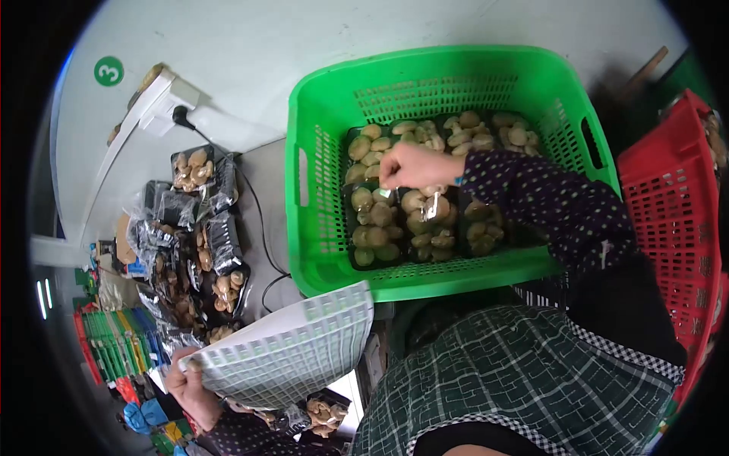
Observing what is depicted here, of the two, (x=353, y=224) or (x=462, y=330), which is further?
(x=353, y=224)

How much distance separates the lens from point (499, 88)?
17.33 inches

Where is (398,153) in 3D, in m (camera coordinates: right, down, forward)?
(0.020, -0.096, 0.323)

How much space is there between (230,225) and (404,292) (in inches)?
22.68

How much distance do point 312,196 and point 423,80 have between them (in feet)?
1.092

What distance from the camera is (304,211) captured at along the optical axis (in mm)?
378

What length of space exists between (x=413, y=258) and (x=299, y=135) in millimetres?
365

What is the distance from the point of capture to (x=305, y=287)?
1.111ft

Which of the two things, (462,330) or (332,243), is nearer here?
(462,330)

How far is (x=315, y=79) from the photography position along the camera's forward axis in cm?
37.3

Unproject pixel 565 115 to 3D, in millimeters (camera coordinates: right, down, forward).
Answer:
(397, -233, 355)

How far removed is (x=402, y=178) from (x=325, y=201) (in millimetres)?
204

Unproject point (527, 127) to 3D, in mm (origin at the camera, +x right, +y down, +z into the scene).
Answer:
(375, -246, 491)

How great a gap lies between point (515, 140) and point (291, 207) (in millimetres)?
505

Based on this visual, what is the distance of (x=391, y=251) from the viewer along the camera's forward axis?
513mm

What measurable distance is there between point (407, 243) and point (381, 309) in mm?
415

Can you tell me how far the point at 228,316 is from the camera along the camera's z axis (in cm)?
60.4

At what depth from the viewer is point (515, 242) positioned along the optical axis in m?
0.510

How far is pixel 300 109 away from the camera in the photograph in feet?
1.249

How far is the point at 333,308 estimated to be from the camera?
263mm
